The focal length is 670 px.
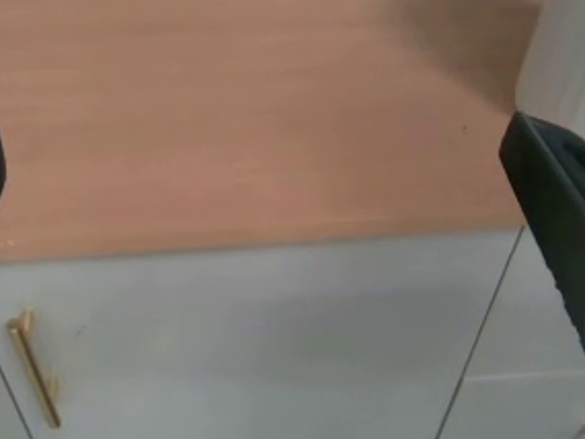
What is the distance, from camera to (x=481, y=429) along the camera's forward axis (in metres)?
0.757

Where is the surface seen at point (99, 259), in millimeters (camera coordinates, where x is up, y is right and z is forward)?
(-25, -123, 409)

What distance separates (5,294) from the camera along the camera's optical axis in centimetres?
42.4

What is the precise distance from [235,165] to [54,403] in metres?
0.272

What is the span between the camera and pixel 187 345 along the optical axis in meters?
0.518

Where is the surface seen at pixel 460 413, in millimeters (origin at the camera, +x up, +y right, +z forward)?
(-197, 167, 715)

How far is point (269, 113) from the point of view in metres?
0.504

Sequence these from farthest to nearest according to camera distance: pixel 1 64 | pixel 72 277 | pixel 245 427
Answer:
pixel 245 427 > pixel 1 64 > pixel 72 277

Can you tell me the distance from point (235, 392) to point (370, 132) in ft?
0.867

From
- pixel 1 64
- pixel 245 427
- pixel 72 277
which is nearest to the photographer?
pixel 72 277

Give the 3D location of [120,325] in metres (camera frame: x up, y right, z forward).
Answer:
(-0.077, -0.127, 0.478)

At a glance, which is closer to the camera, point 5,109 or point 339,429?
point 5,109

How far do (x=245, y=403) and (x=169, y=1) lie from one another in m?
0.388

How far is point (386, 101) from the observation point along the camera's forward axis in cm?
52.5

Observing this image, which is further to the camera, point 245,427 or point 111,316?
point 245,427

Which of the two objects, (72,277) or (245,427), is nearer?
(72,277)

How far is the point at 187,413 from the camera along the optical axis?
2.027 feet

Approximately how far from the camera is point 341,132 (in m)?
0.493

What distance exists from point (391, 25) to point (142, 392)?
1.294 feet

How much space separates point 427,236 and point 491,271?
8.3 cm

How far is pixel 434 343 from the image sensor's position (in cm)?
58.2

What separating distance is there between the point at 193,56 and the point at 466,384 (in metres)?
0.398

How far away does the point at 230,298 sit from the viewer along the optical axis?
47.4 centimetres
